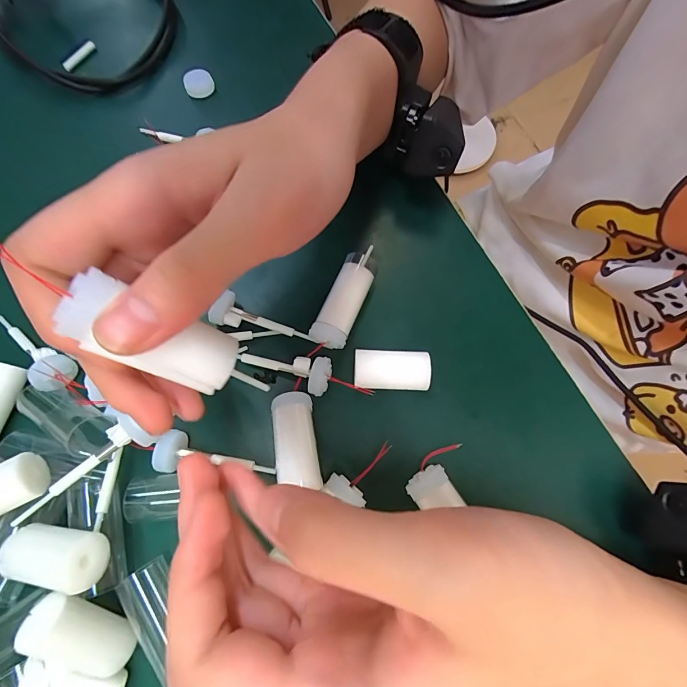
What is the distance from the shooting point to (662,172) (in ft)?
0.667

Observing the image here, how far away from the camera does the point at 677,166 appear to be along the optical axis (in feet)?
0.638

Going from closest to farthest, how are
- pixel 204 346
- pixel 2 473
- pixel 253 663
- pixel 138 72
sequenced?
pixel 253 663 → pixel 204 346 → pixel 2 473 → pixel 138 72

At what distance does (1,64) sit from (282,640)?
0.420 m

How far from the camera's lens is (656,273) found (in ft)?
0.741

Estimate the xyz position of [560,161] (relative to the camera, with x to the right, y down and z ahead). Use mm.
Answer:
(158, -132, 258)

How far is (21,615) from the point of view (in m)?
0.155

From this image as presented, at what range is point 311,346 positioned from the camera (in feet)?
0.689

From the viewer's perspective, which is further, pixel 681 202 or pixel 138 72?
pixel 138 72

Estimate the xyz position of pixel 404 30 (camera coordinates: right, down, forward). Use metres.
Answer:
(0.033, -0.167, 0.190)

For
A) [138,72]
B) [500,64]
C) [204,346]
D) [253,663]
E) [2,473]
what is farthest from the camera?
[138,72]

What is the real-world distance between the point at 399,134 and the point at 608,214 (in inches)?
6.19

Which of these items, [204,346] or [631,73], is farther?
[631,73]

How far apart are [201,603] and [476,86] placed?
1.101 feet

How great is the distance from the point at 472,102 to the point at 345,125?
194mm

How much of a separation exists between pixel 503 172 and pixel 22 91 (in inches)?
18.25

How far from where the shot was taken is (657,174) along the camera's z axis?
0.206 meters

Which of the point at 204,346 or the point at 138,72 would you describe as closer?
the point at 204,346

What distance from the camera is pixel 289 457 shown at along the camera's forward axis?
0.168 metres

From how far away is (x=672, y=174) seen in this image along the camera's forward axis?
0.653 ft

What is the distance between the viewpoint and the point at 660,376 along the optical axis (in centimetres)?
27.2

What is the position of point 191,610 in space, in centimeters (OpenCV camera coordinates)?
(-3.8, 6.7, 8.9)

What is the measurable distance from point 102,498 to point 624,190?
34.2cm
